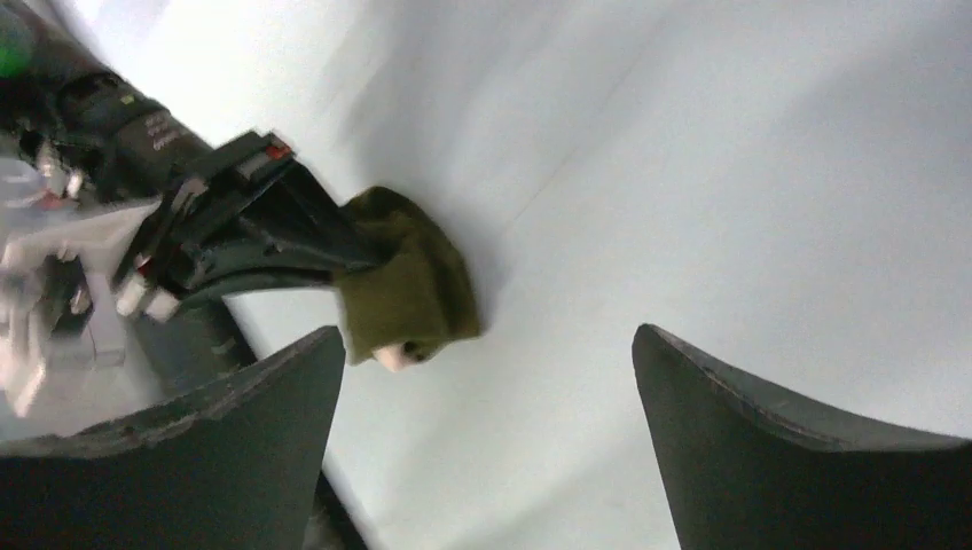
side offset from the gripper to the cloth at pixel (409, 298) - left by 0.05 meters
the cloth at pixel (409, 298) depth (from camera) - 0.29 meters
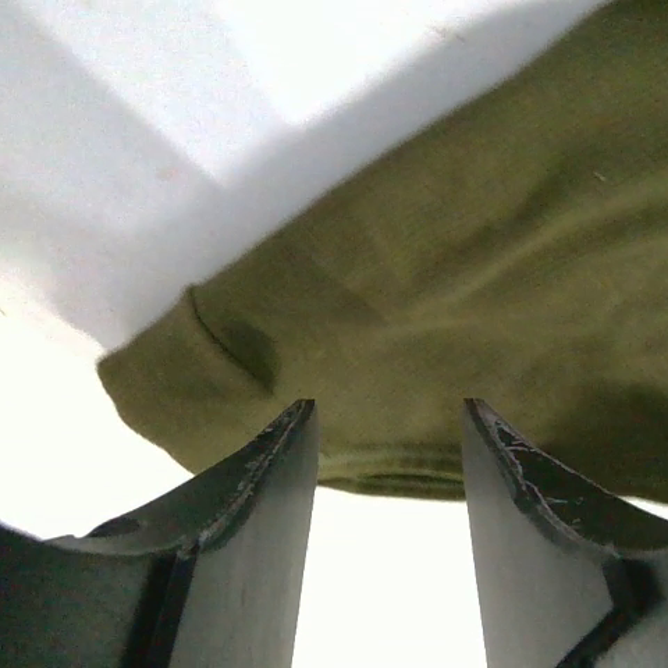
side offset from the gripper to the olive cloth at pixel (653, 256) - right by 0.07 meters
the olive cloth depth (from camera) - 0.15 meters
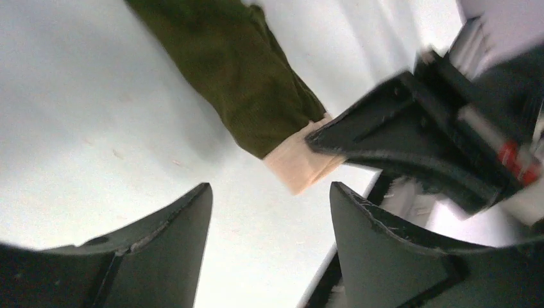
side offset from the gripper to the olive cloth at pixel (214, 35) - left by 0.04 meters
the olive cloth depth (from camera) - 0.19 meters
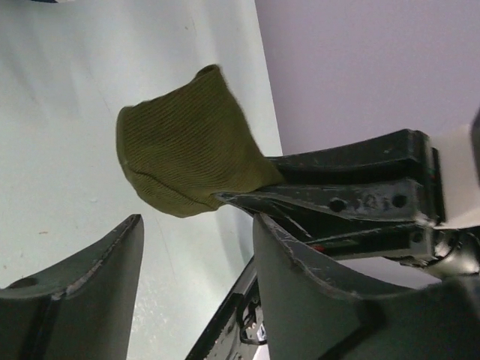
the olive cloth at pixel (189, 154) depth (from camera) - 0.18 meters
